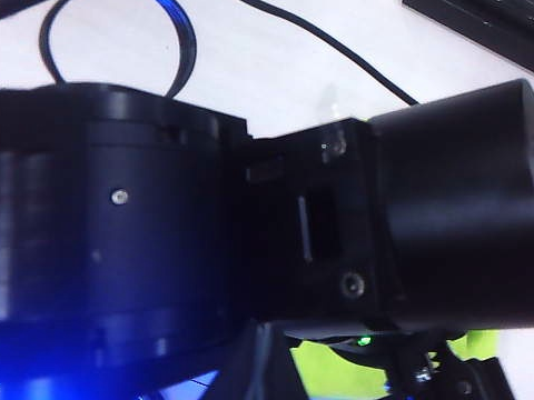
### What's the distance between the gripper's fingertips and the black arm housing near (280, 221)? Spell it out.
Three centimetres

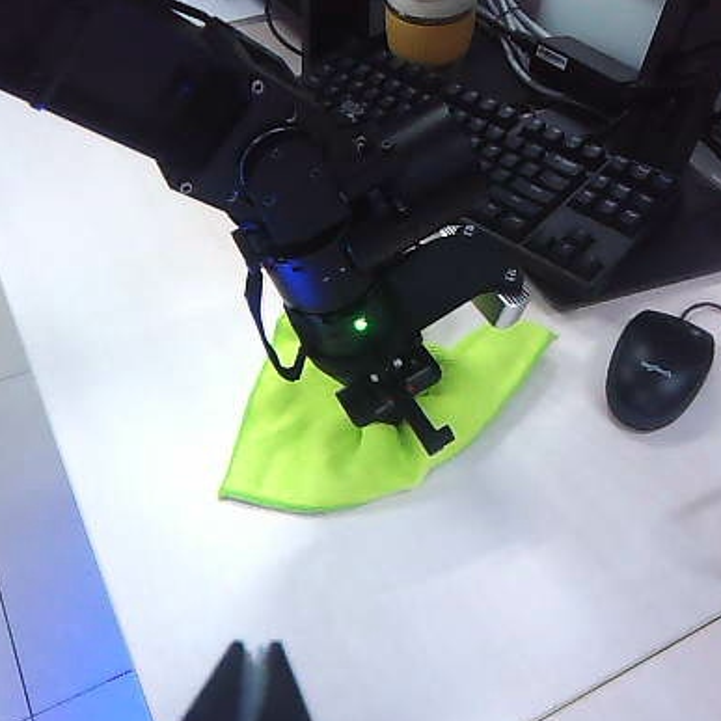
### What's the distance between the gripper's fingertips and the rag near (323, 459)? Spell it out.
Forty-five centimetres

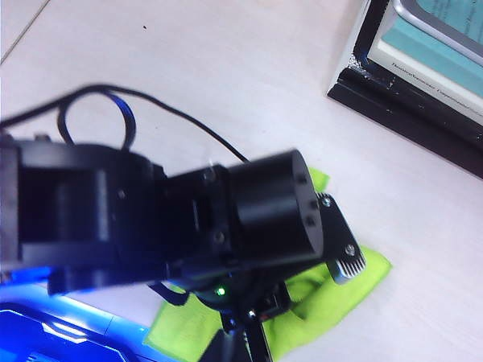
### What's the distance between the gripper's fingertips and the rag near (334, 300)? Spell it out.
Twenty-seven centimetres

